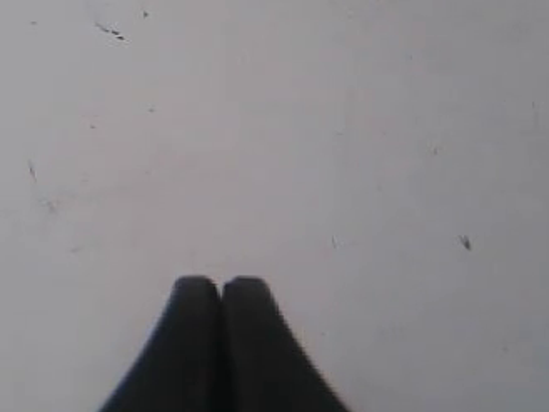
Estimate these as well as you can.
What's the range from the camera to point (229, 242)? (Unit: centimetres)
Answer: 25 cm
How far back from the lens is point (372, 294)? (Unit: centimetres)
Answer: 25 cm
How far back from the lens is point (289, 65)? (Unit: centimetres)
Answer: 30 cm
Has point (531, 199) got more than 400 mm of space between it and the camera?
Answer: Nope
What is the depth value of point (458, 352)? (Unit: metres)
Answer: 0.24 m
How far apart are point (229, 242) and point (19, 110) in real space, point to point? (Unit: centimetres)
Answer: 9 cm
